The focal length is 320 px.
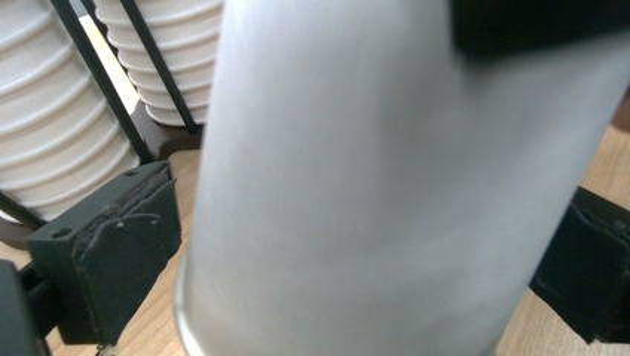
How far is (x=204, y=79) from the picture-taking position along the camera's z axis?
0.674 ft

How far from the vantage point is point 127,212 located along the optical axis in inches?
2.72

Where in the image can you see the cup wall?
(372,186)

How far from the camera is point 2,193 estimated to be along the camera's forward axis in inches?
6.14

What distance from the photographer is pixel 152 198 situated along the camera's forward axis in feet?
0.24

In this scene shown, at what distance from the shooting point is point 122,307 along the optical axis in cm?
7.0

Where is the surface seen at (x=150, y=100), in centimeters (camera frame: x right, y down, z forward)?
(-11.1, -5.3, 21.6)

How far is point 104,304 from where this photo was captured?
0.07 metres

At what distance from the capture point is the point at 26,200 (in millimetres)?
164

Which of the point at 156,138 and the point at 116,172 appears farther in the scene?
the point at 156,138

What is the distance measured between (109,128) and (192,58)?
62 millimetres

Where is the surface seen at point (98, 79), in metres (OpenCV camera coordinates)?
(-0.109, -0.050, 0.162)

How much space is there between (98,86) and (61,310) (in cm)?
14.4

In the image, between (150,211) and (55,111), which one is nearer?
(150,211)

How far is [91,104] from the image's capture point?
164mm

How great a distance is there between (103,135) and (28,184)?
0.04 meters

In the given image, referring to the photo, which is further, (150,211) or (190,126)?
(190,126)

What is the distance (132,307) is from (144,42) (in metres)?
0.15
